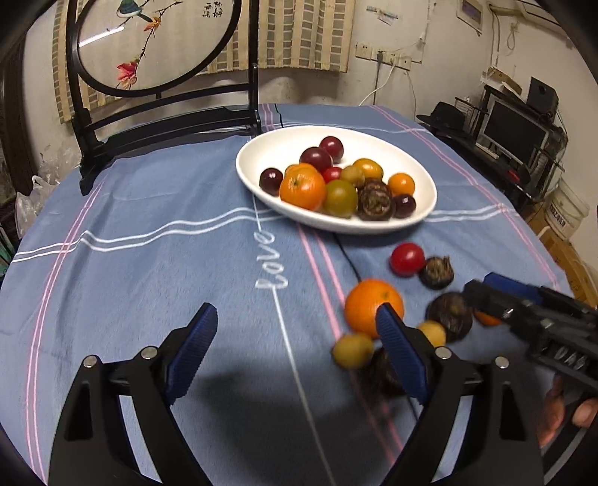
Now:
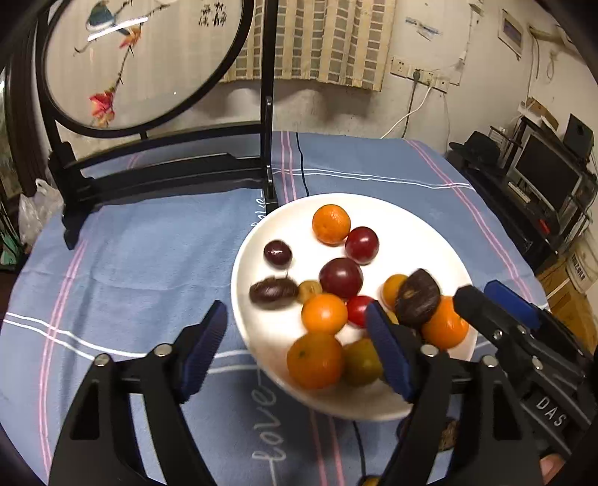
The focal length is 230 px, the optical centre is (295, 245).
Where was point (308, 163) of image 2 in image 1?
[286, 120]
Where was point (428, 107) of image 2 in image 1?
[393, 84]
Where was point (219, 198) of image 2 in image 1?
[217, 143]
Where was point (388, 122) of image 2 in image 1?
[357, 100]
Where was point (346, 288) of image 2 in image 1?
[320, 164]
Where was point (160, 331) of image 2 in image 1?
[175, 213]
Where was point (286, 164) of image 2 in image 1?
[268, 121]
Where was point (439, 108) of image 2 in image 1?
[404, 85]
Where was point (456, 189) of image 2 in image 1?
[414, 132]
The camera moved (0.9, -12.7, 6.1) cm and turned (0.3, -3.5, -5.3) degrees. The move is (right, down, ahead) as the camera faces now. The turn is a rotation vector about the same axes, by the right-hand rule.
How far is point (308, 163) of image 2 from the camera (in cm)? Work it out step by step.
Same point in image 1: (286, 120)
Lens distortion: too large to triangulate
Estimated depth ≈ 39.7 cm
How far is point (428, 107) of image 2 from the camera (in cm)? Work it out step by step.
Same point in image 1: (393, 84)
Lens distortion: too large to triangulate
Estimated depth ≈ 82.8 cm
